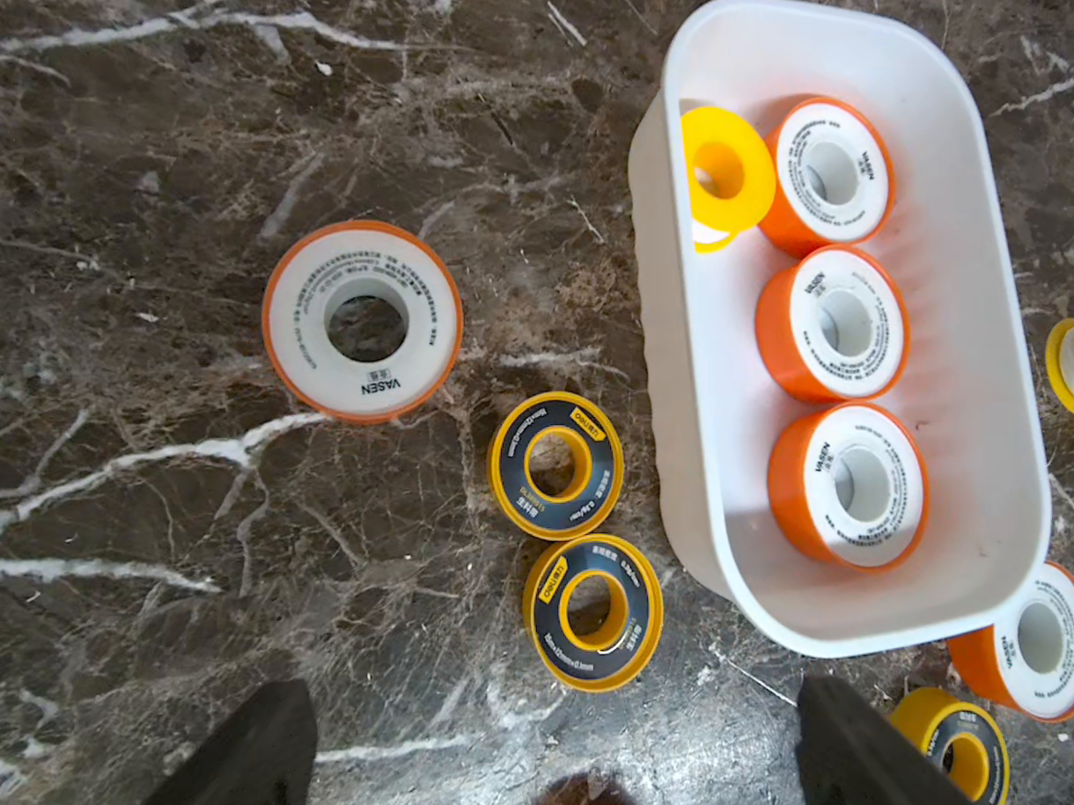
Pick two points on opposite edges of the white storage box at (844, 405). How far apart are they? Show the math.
Actual size ≈ 24.5 cm
Edges: (804, 3), (870, 652)
Size in the image = √((870 - 804)² + (652 - 3)²) = 652 px
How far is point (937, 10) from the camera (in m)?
0.38
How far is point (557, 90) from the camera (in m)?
0.29
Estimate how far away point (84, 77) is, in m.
0.23
